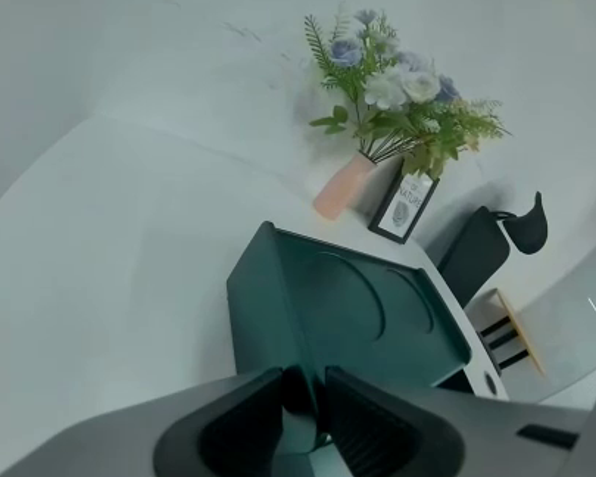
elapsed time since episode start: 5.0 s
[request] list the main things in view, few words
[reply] dark green box-like object, flowers in a pink vase, framed print, black chair, white table, gripper
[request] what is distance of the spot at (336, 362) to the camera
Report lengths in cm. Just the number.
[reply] 12.7
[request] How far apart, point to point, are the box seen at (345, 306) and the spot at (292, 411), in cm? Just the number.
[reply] 8.2
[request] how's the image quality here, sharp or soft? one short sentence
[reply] The image is somewhat soft and hazy, with muted lighting.
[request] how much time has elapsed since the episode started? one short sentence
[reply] 5.0 s have elapsed since the episode started.
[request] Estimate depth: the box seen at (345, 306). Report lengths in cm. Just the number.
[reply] 15.8
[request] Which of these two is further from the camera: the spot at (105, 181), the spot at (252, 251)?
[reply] spot at (105, 181)
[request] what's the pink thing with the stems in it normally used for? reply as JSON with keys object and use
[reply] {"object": "vase", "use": "holding flowers"}
